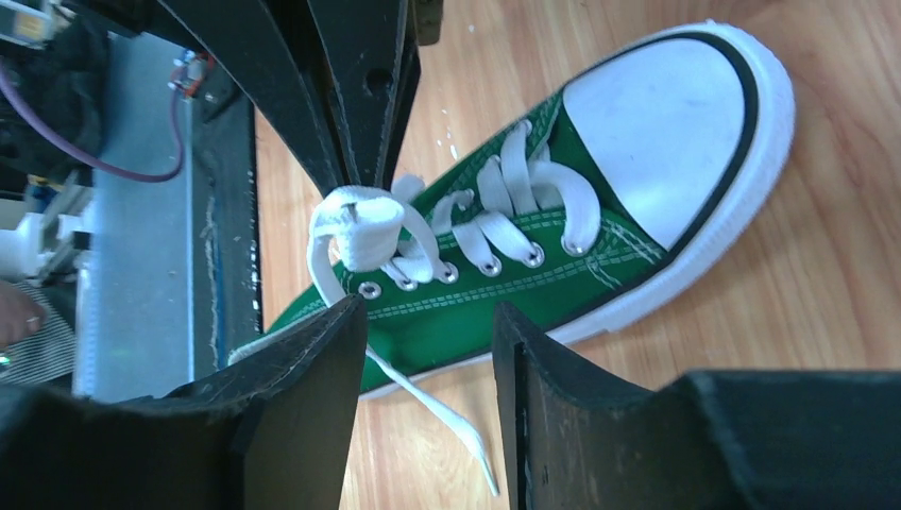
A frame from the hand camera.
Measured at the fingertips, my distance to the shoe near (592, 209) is 63 millimeters.
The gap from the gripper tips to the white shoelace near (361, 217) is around 37 millimeters.
